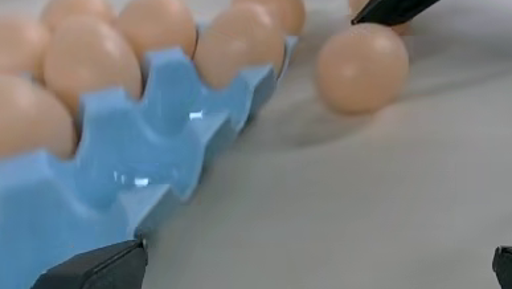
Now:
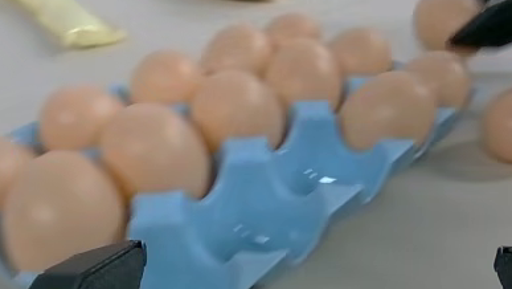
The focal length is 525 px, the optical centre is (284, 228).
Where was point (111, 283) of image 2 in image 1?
on the gripper
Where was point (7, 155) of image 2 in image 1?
out of view
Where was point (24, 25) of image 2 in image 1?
out of view
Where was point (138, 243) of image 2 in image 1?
on the gripper
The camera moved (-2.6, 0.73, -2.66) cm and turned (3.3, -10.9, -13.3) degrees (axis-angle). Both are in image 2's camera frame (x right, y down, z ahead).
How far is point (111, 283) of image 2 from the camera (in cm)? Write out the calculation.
Same point in image 1: it moves with the camera, so can't triangulate
Estimated depth ≈ 8.4 cm
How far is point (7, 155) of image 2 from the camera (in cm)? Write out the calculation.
Same point in image 1: out of view, so can't triangulate
Estimated depth ≈ 18.6 cm
